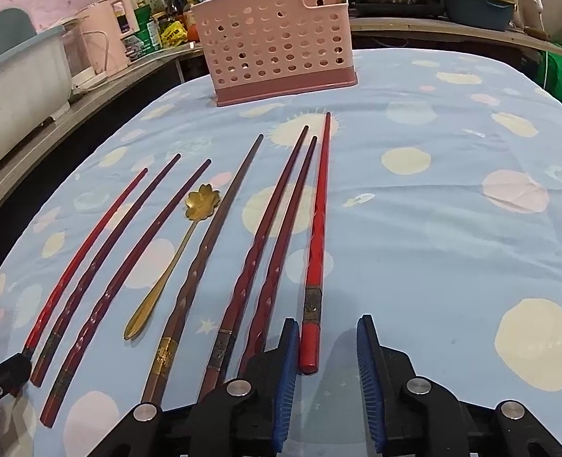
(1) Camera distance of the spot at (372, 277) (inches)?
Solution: 5.6 in
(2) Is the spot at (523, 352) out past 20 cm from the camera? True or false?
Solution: False
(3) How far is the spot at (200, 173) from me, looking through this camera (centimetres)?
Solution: 25.5 cm
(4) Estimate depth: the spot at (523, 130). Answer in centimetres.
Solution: 20.8 cm
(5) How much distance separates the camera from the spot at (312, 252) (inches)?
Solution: 6.3 in
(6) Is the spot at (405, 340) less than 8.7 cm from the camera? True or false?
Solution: False
